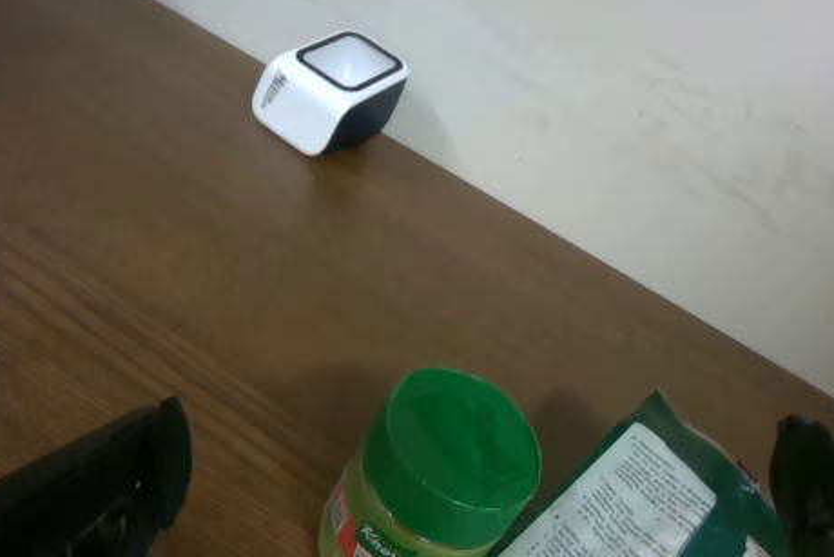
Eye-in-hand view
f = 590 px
what's the in-plane offset to the green-lidded jar at 463,450 from the tool tip's line
Answer in m.
Answer:
left 0.002; down 0.091
Sideways move to line up with the long green packet at 653,494, please. Answer in m.
Answer:
right 0.087
Forward distance along the gripper's axis, fingertips to the long green packet at 653,494 (m)? Just the number.
Answer:
0.126
How much reach is still needed along the approach axis to get level with the green-lidded jar at 463,450 (m)? Just the number.
Answer:
0.089
Gripper-frame vertical error to the long green packet at 653,494 (m)?
Answer:
down 0.156
